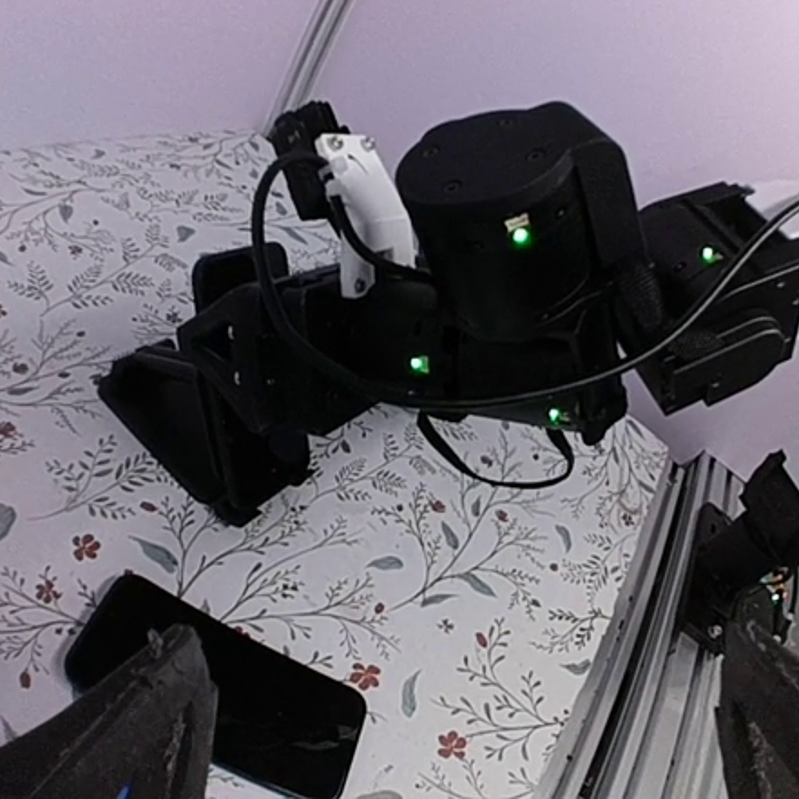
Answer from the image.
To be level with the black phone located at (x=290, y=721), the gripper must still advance 0.095m.
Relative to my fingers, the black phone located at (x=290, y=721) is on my left.
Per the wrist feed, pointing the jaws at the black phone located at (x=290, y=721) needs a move down.
